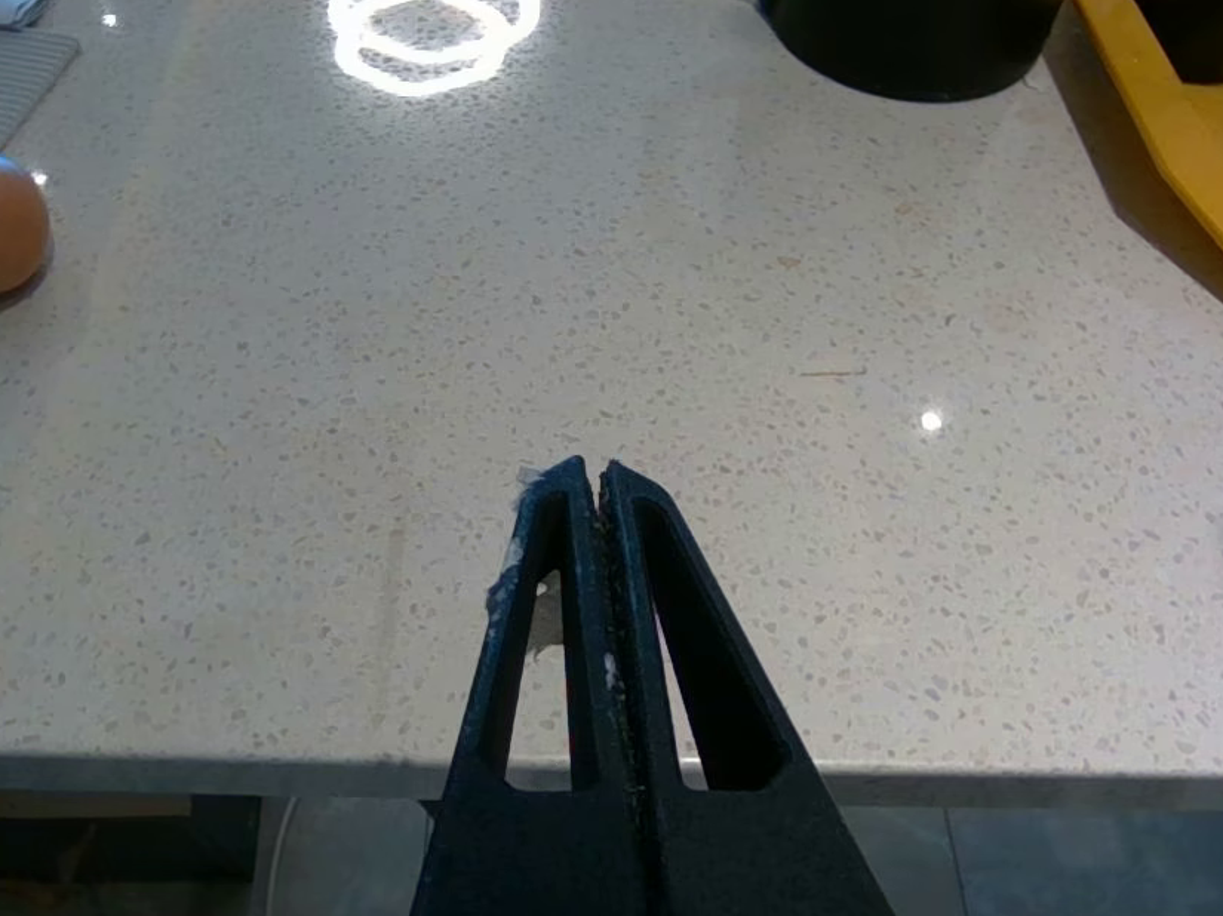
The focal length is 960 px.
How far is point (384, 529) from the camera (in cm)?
32.3
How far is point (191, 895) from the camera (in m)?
1.088
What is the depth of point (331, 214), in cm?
40.6
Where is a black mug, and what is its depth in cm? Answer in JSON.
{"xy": [909, 45], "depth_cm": 43.1}
